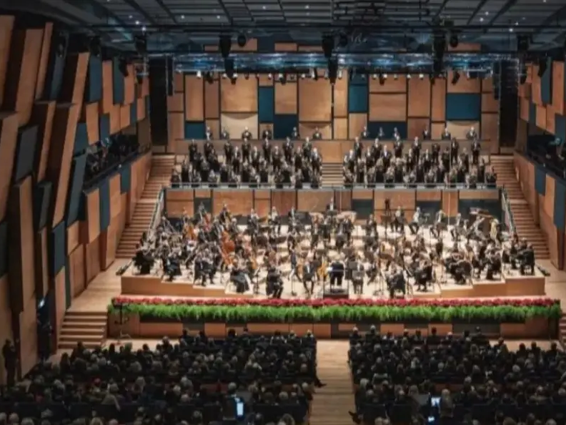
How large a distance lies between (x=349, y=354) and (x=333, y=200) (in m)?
11.1

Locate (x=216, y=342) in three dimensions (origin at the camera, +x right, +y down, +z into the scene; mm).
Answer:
(-1274, 2503, 19714)

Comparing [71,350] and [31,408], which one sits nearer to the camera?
[31,408]

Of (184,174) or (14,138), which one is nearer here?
(14,138)

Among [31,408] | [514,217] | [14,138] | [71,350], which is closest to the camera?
[31,408]

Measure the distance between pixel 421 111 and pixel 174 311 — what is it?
1352 cm

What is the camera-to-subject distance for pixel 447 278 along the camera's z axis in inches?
977

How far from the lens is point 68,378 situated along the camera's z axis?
16493mm

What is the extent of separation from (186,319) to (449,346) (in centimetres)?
695

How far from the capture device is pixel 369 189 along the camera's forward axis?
99.1ft

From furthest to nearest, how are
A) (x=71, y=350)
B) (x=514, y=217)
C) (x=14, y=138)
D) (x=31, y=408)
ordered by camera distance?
1. (x=514, y=217)
2. (x=71, y=350)
3. (x=14, y=138)
4. (x=31, y=408)

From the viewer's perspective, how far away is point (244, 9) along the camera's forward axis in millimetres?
23328

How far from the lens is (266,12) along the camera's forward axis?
78.6ft

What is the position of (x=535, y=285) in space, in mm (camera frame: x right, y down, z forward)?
(6065, 1759, 24267)

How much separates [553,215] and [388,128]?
7927mm

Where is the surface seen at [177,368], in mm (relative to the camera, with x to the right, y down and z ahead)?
(-1764, 2615, 17137)

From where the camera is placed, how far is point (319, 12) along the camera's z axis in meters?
23.3

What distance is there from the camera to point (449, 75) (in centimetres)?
3280

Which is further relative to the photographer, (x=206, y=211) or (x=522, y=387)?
(x=206, y=211)

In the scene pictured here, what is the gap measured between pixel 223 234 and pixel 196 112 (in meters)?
8.81

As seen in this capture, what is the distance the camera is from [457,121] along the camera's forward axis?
3332cm

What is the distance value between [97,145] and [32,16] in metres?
9.78

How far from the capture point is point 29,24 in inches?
771
